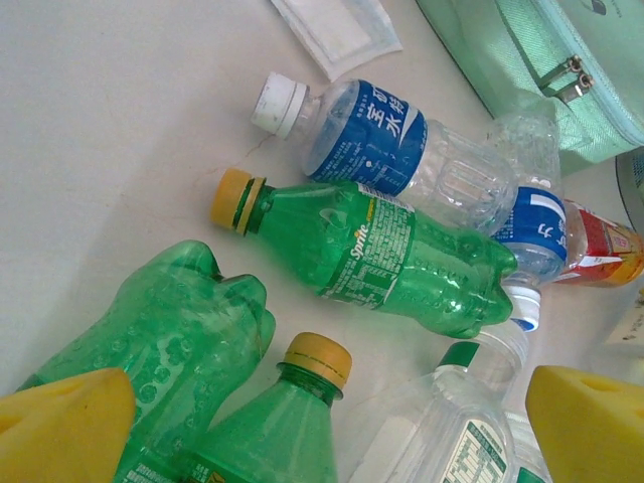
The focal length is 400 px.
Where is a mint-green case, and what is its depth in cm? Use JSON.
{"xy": [508, 44], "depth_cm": 31.8}
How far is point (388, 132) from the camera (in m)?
0.205
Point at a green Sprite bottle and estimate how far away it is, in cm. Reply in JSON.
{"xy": [358, 246], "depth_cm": 18.2}
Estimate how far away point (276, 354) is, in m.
0.205
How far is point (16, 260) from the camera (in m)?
0.163
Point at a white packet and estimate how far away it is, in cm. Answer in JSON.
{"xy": [345, 34], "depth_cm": 30.0}
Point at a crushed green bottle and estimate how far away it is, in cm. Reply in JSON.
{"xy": [188, 331], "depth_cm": 13.6}
